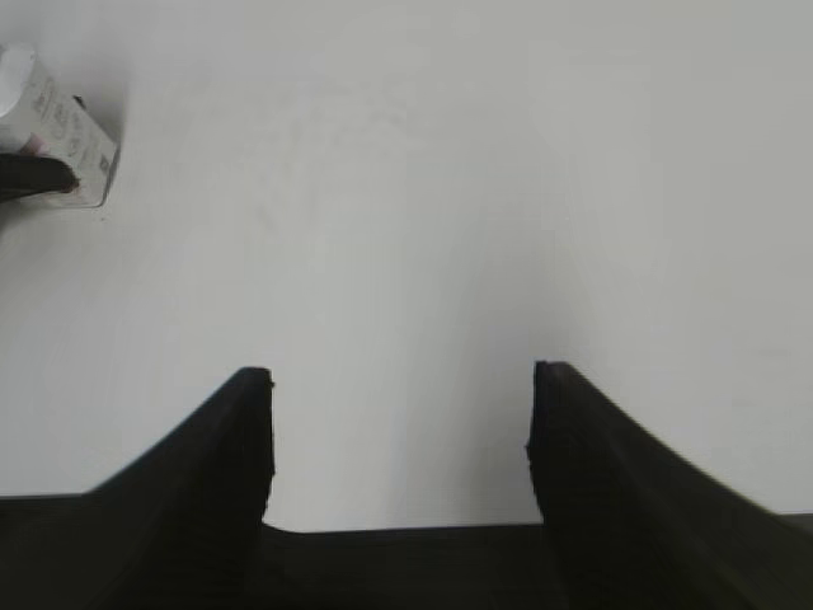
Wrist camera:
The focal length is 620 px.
| gripper move toward the bottle | left: 20 centimetres / up: 1 centimetre / forward: 28 centimetres |
